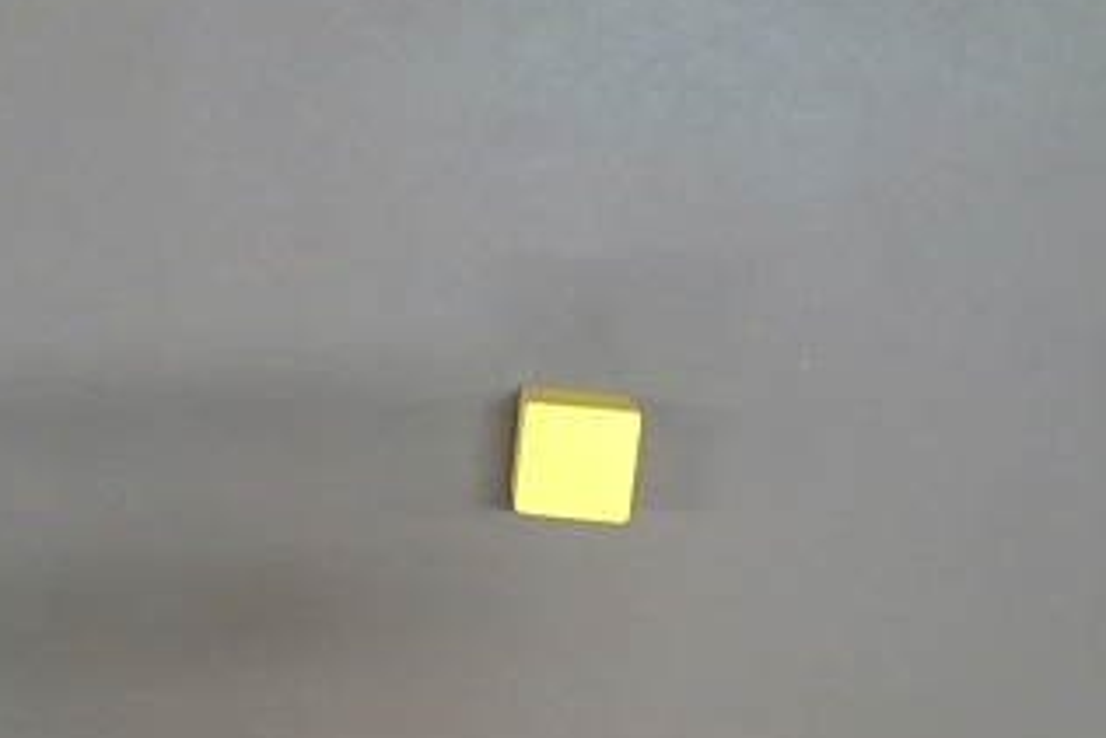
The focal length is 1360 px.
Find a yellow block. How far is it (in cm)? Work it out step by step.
Location: (575, 435)
Opposite edges: (569, 519), (582, 394)
Size in pixels = sqrt((582 - 569)**2 + (519 - 394)**2) = 126 px
True size ~ 5.4 cm
Depth = focal length * true size / size in pixels = 1360 * 5.4 / 126 = 58.3 cm
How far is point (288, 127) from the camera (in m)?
0.599
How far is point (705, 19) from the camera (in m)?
0.589
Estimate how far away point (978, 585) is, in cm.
63.5
